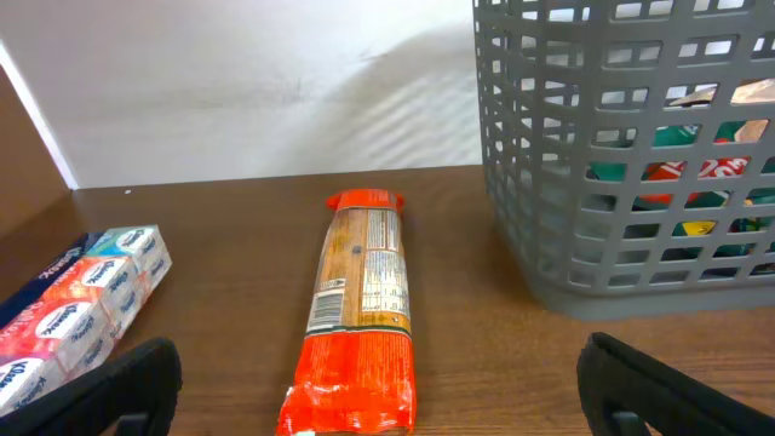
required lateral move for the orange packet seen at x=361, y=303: left
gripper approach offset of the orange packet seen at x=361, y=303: 17.9 cm
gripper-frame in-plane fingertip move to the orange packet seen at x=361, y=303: left by 2.1 cm, down by 12.4 cm
